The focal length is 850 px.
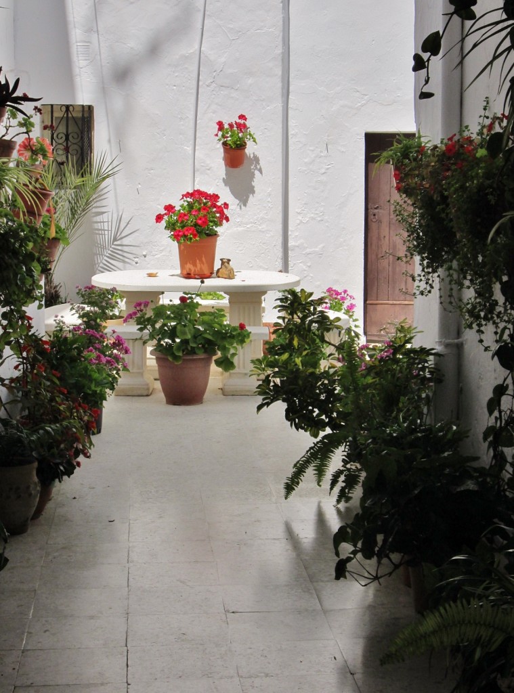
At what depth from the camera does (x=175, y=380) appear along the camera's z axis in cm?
705

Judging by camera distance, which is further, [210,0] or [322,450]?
[210,0]

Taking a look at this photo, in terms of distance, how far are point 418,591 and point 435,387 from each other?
1186 millimetres

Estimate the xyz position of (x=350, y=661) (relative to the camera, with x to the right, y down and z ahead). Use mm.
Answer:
(333, 1125, 3029)

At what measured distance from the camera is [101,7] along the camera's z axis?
9.00 m

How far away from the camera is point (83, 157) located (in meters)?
9.19

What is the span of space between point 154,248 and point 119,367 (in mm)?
3363

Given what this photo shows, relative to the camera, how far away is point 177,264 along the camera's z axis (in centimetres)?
939

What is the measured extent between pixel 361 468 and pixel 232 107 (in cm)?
624

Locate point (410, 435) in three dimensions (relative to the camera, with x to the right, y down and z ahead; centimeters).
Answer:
(63, 37, 350)

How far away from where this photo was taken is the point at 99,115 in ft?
30.0

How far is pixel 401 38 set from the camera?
9.06m

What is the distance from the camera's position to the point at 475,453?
3828 mm

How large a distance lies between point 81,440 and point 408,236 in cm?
198

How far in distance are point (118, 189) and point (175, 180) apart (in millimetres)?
625

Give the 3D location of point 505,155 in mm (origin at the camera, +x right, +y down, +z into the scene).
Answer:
(761, -584, 2600)

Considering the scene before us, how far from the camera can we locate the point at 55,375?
15.6ft

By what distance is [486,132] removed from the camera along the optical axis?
3238mm

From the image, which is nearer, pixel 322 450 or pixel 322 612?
pixel 322 612

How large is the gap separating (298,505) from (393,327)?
5326 mm

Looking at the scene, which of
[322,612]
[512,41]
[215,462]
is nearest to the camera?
[512,41]

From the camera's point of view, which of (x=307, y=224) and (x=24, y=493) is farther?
(x=307, y=224)

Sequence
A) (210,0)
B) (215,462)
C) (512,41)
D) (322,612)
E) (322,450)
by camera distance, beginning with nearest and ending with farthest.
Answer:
(512,41)
(322,612)
(322,450)
(215,462)
(210,0)
